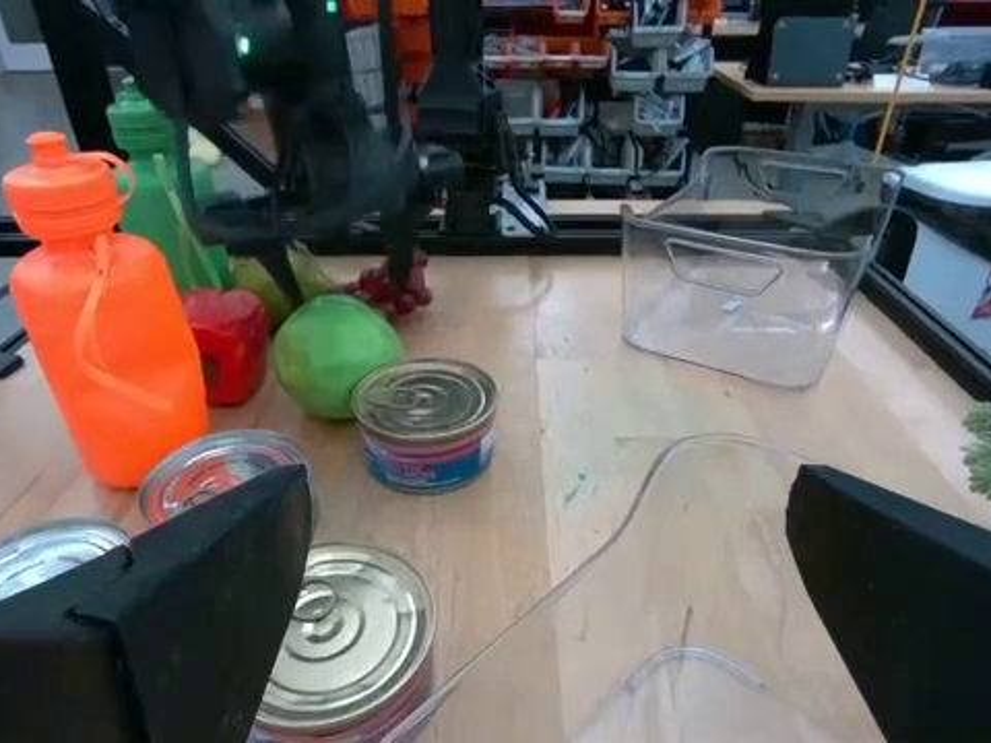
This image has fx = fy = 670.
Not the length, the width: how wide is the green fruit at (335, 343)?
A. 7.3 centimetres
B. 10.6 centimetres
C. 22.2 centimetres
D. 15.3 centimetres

A

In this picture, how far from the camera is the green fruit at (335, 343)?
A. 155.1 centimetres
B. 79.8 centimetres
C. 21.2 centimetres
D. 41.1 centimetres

D

